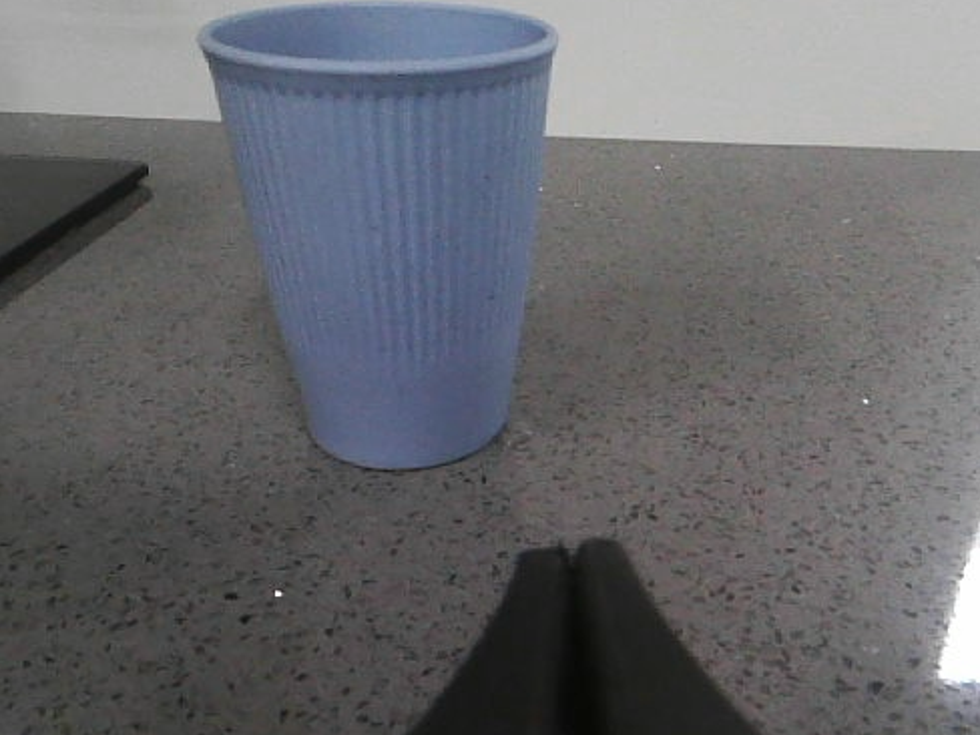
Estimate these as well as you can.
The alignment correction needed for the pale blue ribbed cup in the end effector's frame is 4.1cm to the left and 1.9cm up.
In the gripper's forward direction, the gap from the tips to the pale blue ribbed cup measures 11.6cm.
